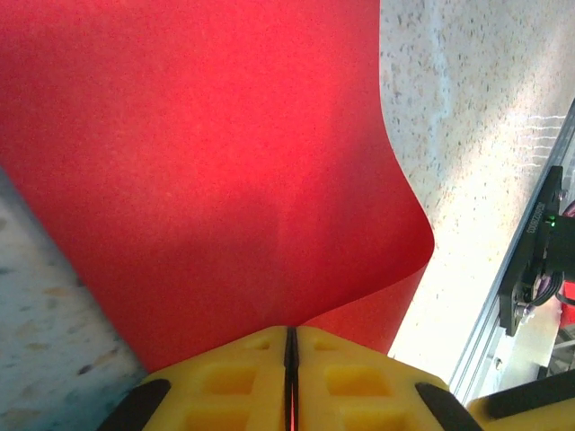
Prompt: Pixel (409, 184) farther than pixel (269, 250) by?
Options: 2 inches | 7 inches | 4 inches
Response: 2 inches

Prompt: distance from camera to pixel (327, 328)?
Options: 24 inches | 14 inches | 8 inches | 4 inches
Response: 4 inches

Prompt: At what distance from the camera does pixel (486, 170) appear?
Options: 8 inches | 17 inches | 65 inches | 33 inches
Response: 8 inches

